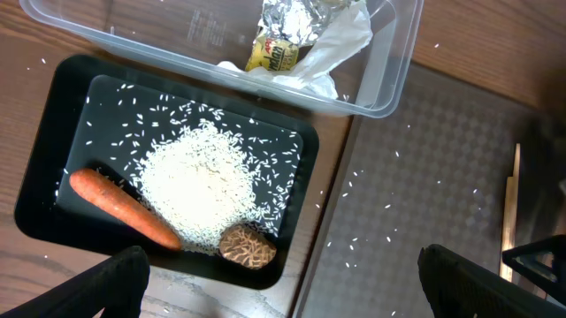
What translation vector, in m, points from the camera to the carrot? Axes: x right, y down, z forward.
-0.195, 0.033, 0.297
